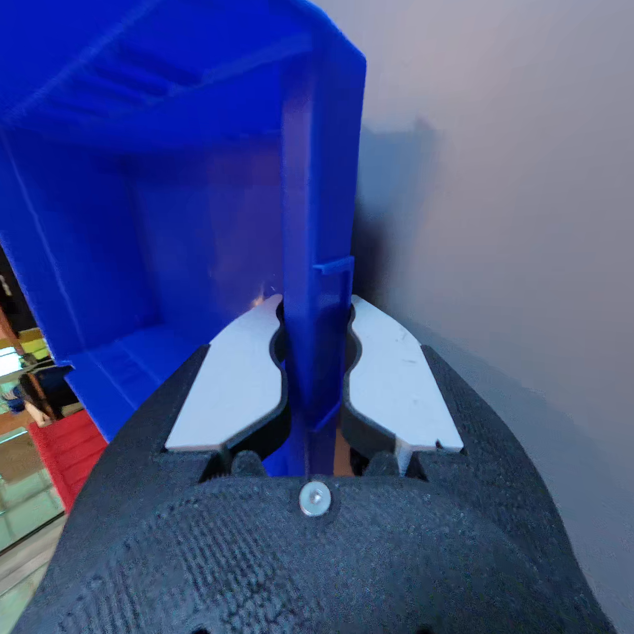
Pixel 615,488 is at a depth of 99 mm.
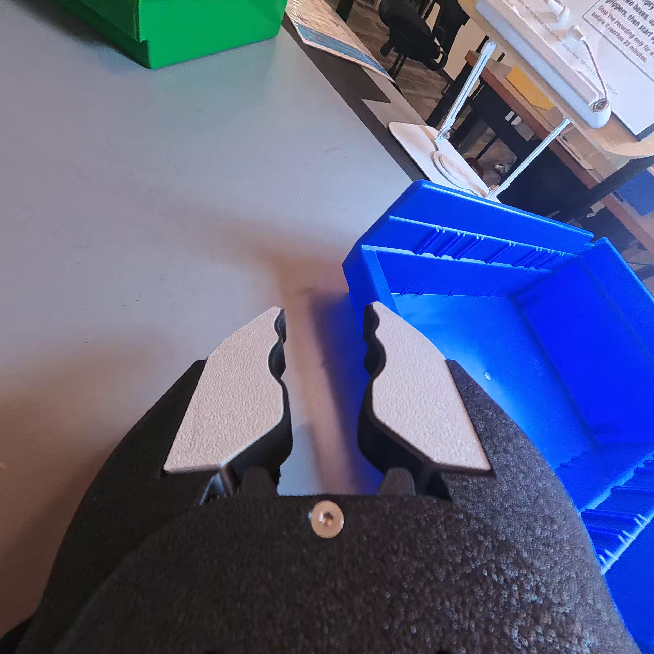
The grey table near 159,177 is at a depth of 210 mm.
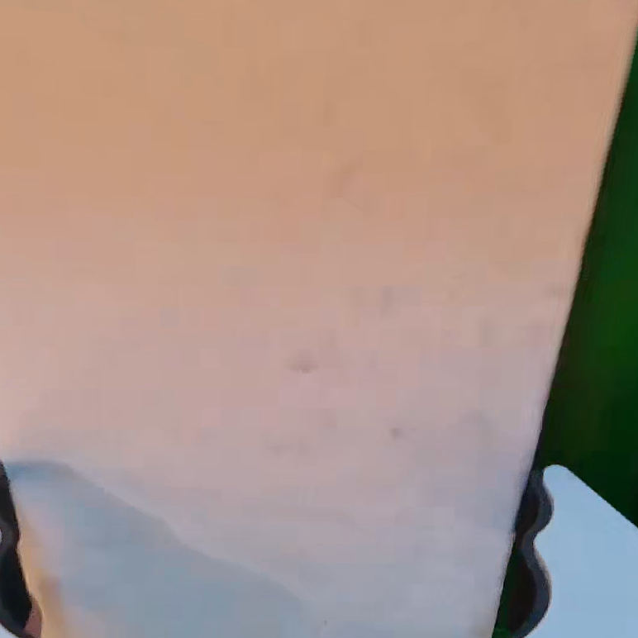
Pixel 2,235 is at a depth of 119 mm.
